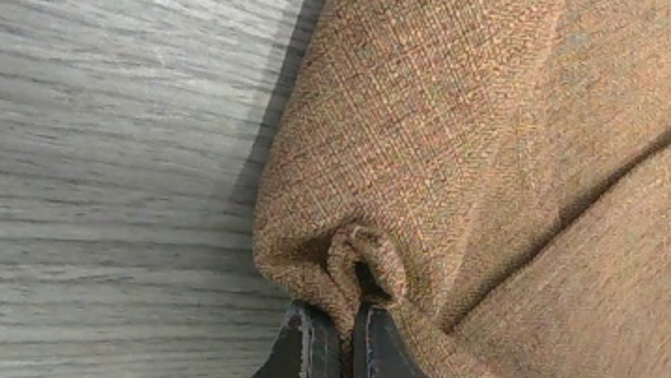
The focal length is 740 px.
The tan-brown cloth napkin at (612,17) sits 107 millimetres from the gripper's fingertips.
